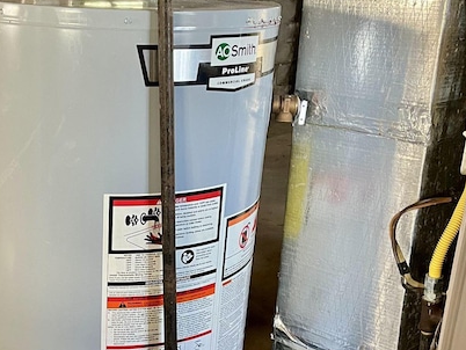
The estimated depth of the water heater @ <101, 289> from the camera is 1.68 m.
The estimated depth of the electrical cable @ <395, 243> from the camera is 1.89 m.
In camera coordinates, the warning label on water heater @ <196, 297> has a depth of 1.74 m.
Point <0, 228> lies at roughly 1.73 m from the camera.
